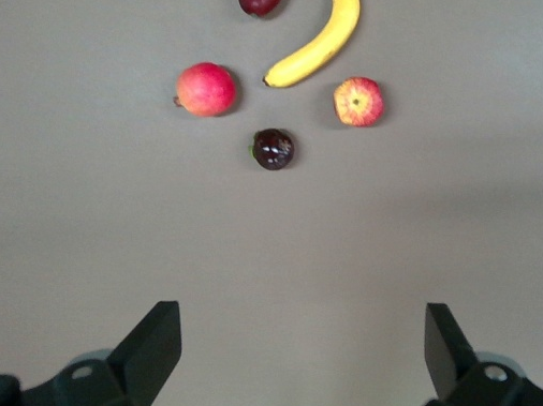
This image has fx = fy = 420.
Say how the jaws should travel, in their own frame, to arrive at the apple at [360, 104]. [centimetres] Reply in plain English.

Looks like 5.2 cm to the right, 11.2 cm up and 40.5 cm forward.

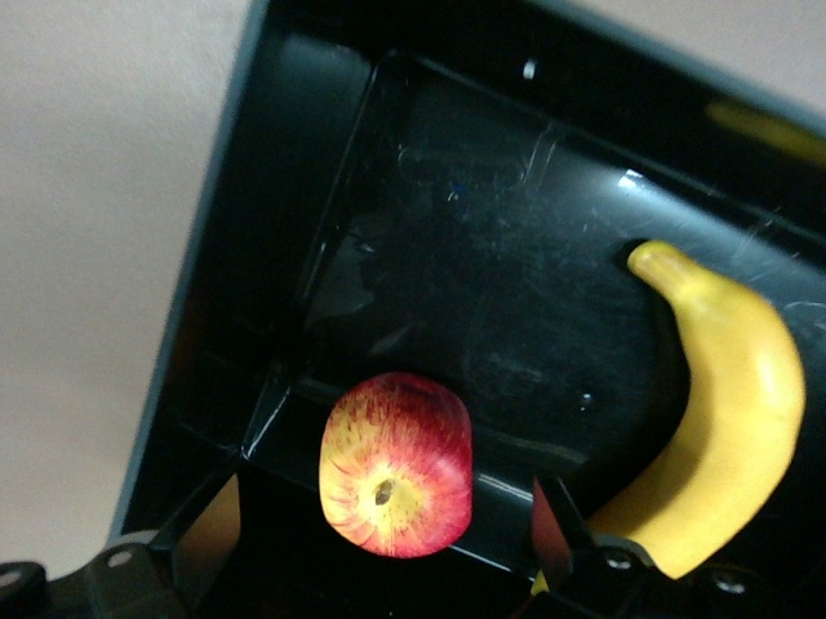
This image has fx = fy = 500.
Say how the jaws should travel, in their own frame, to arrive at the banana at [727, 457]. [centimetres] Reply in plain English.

Looks like 13.7 cm to the right, 0.1 cm up and 3.8 cm forward.

